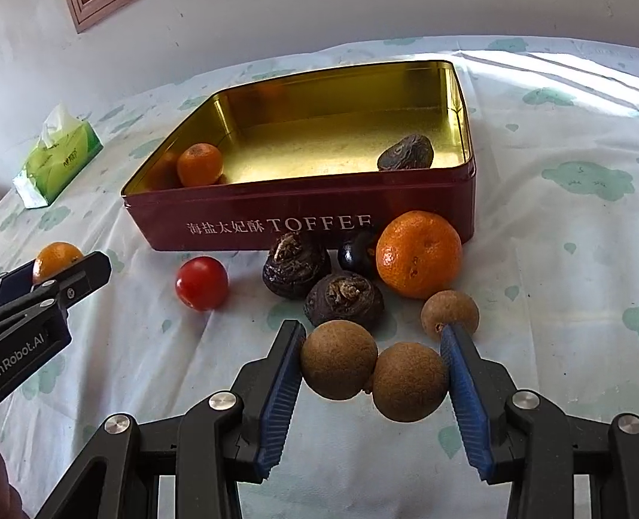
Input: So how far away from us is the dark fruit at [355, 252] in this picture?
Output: 18.5 cm
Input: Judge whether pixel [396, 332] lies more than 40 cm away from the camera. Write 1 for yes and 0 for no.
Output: 0
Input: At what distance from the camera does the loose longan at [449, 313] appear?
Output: 14.3 cm
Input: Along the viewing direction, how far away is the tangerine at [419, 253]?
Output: 15.9 cm
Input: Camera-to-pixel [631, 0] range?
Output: 35.3 cm
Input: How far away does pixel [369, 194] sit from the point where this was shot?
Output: 18.1 cm
